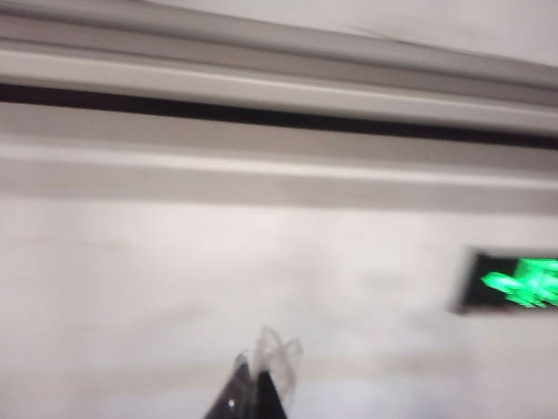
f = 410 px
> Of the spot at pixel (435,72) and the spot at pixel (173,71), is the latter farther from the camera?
no
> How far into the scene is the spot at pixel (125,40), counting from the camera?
around 281 millimetres
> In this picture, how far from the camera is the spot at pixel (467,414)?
around 423 millimetres
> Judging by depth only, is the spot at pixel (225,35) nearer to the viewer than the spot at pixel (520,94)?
yes
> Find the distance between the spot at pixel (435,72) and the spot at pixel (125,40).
around 240 millimetres
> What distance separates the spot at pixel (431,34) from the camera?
around 337 millimetres
